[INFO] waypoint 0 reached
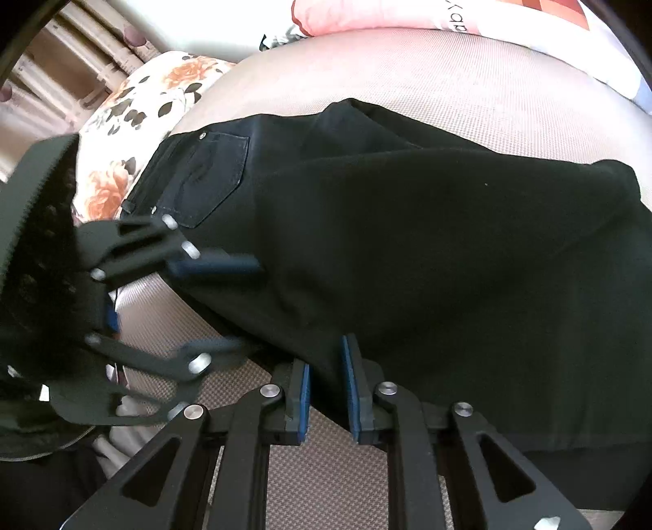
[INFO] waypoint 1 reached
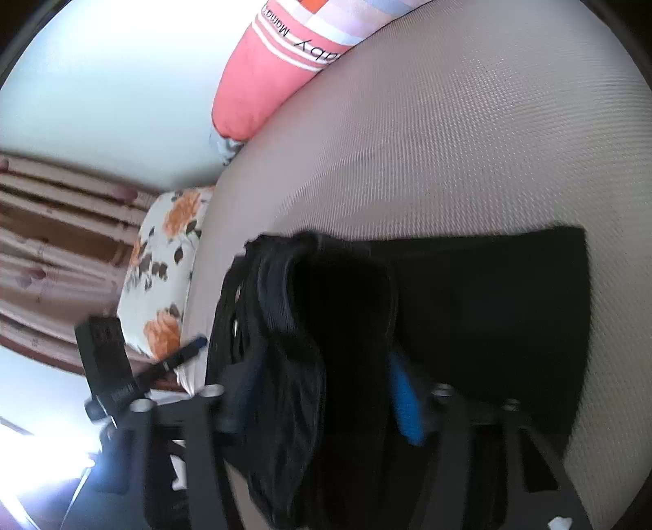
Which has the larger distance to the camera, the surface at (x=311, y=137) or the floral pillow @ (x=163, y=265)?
the floral pillow @ (x=163, y=265)
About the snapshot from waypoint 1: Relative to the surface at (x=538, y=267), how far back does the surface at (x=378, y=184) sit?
8.9cm
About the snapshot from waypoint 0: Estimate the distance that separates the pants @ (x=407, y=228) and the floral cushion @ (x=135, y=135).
66.5cm
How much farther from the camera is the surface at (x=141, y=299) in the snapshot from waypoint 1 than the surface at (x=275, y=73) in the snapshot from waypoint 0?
33.7cm
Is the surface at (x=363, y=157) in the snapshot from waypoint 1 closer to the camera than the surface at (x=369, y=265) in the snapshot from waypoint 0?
no
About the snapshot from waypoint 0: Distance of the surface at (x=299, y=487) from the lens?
11.8cm
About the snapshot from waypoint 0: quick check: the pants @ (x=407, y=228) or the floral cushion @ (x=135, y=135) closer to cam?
the pants
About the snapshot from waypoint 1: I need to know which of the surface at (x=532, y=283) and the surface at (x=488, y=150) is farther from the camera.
the surface at (x=488, y=150)
